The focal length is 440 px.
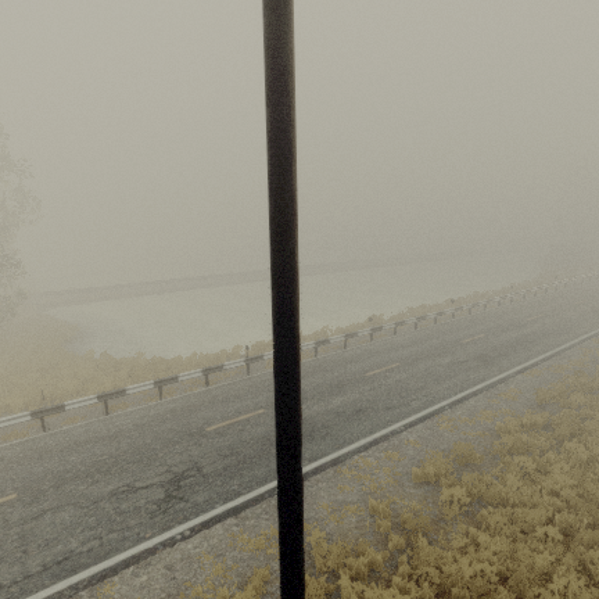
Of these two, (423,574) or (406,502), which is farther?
(406,502)

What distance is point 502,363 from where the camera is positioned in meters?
19.4

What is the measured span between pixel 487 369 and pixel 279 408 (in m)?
16.9

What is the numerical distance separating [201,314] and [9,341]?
14.3 metres

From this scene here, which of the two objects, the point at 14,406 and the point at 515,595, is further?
the point at 14,406

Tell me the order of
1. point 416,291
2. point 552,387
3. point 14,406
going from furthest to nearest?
point 416,291 → point 552,387 → point 14,406

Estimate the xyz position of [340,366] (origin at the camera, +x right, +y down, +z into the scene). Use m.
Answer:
(1.79, 3.07, 19.41)

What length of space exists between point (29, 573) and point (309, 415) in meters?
8.67

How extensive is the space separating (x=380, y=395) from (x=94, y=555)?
10.6 metres

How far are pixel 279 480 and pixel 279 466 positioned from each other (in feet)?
0.50

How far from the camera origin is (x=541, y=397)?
15435mm

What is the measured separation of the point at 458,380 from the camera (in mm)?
17460

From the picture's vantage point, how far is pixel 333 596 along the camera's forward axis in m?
7.36

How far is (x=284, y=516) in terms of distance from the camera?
13.8 ft

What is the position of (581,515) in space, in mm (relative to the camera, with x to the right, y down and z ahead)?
(6210, 4788, 9474)

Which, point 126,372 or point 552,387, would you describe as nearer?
point 552,387

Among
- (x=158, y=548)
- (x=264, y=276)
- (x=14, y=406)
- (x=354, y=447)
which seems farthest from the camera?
(x=264, y=276)

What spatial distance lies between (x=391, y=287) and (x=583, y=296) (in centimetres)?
1886

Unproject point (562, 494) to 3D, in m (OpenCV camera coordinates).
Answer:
(6.02, 4.51, 9.90)

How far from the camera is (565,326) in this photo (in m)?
25.8
